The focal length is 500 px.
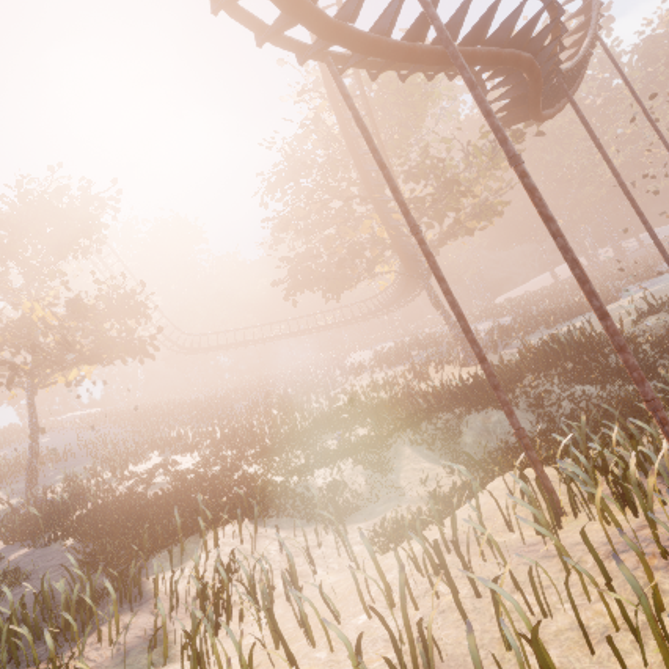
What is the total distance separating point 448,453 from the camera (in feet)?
54.0

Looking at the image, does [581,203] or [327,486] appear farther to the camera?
[581,203]

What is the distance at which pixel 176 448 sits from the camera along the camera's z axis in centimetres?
2794

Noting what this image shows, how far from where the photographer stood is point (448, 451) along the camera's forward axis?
54.8 feet

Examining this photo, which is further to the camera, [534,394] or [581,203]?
[581,203]

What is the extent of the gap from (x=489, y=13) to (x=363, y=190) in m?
19.2

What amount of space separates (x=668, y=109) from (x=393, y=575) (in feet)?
256

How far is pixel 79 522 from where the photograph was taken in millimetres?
16724

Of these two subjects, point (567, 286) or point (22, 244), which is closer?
point (22, 244)

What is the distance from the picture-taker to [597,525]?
7686 millimetres

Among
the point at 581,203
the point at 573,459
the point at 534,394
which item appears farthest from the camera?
the point at 581,203

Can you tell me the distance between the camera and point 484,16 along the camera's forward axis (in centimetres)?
1029

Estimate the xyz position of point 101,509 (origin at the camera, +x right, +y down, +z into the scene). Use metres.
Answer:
(-8.92, 6.66, 18.37)

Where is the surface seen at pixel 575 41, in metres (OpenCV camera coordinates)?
(10.66, -13.22, 23.76)

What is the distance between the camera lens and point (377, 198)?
25692mm

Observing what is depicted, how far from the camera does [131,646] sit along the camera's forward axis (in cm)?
883

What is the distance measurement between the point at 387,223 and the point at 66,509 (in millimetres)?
20309

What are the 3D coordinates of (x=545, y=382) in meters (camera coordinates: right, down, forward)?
(6.84, 1.55, 17.76)

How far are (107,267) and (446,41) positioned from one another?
39.4 m

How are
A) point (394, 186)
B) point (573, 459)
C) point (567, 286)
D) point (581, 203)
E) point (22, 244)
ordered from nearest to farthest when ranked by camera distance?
1. point (394, 186)
2. point (573, 459)
3. point (22, 244)
4. point (567, 286)
5. point (581, 203)

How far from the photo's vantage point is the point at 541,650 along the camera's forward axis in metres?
4.77

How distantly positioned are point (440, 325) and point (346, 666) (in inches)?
2252

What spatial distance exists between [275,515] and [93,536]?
5997 mm
